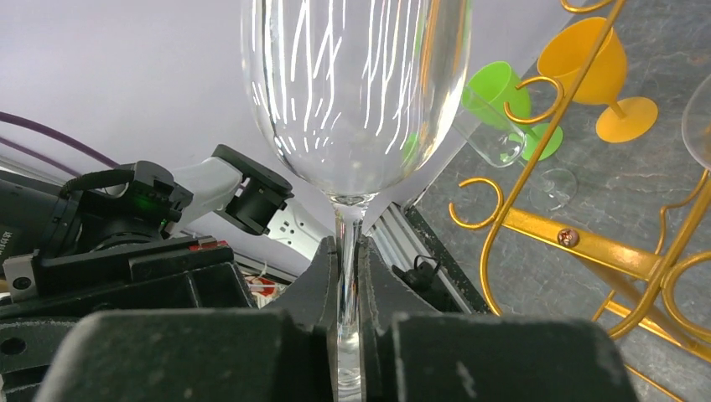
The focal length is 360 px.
1. What's the depth to point (349, 207)? A rough figure will do. Answer in a sentence.
The camera sees point (349, 207) at a depth of 5 in.
2. Quick one: point (482, 174) or point (349, 174), which is farther out from the camera? Answer in a sentence.
In terms of distance to the camera, between point (349, 174) and point (482, 174) the larger belongs to point (482, 174).
3. Not the pixel distance, the real one: how far is point (349, 174) from point (482, 174)? A rough figure will do. Answer in a sentence.
The 3D distance between point (349, 174) and point (482, 174) comes to 25 in.
4. What is the direct line distance between point (349, 207) and point (48, 159)? A rough figure will do. Answer in a sentence.
In the real scene, point (349, 207) and point (48, 159) are separated by 28 in, point to point.
